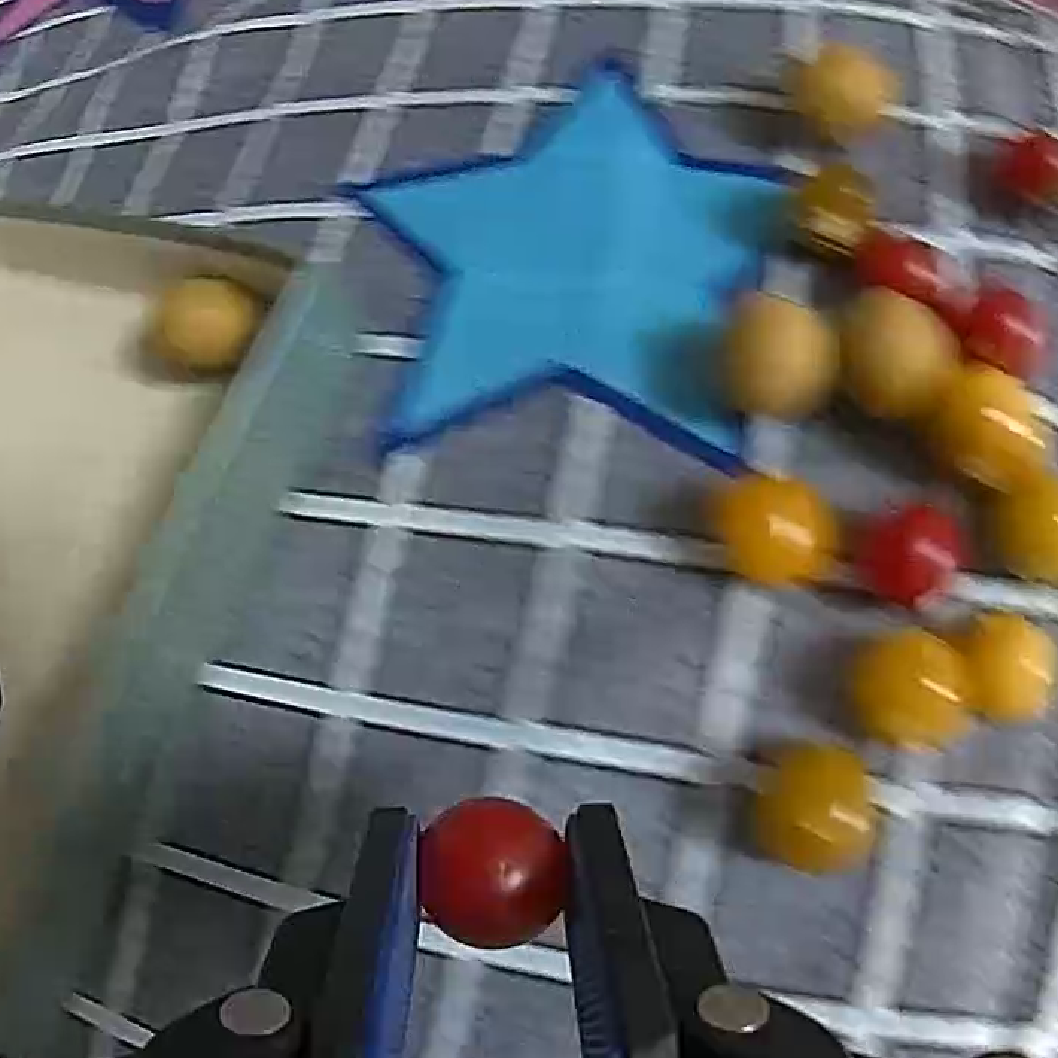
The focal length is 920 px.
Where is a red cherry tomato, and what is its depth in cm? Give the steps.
Pixel: (488, 857)
Edge pixels: (492, 797), (492, 946)
Apparent size = 946 - 797 = 149 px
True size: about 1.9 cm
Distance from the camera = focal length * true size / apparent size = 920 * 1.9 / 149 = 11.7 cm
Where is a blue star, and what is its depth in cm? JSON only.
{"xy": [595, 252], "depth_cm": 20.7}
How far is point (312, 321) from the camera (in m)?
0.185
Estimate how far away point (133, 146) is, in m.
0.265
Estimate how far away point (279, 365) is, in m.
0.180
